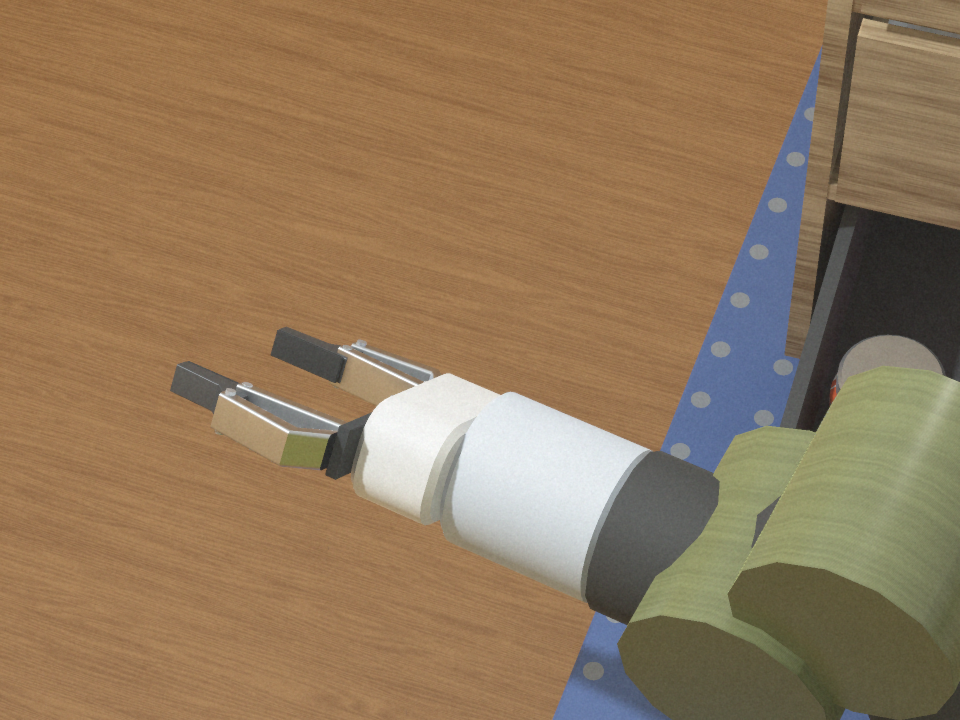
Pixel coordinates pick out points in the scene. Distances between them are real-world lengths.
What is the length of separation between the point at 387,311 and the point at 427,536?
0.252m

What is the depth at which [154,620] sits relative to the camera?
2590mm

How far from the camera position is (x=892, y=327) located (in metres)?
1.670

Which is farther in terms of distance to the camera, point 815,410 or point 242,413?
point 815,410

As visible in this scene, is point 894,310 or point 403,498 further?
point 894,310

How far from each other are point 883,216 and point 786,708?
1.878 feet

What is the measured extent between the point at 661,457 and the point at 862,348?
31.3 centimetres

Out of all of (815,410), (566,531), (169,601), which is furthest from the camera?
(169,601)

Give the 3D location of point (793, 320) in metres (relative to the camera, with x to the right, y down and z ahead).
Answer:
(0.174, -0.022, 1.650)

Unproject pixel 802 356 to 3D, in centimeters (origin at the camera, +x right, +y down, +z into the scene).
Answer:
(16.6, -0.2, 153.2)

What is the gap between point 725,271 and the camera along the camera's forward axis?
2.805 meters

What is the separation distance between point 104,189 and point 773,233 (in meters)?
1.264

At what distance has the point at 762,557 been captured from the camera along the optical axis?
1147 mm

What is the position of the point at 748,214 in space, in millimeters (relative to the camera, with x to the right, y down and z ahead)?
(257, -139, 2844)

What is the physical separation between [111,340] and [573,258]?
1.448 feet

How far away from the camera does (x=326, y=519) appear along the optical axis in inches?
104.27

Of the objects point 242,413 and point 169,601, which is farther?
point 169,601

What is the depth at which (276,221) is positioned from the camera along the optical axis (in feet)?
9.337

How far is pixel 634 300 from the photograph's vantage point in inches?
109.69

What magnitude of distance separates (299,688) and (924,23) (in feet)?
4.171

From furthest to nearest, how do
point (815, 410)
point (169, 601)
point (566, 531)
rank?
1. point (169, 601)
2. point (815, 410)
3. point (566, 531)

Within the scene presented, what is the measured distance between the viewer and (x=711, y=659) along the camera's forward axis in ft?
3.938

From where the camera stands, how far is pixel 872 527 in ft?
3.716
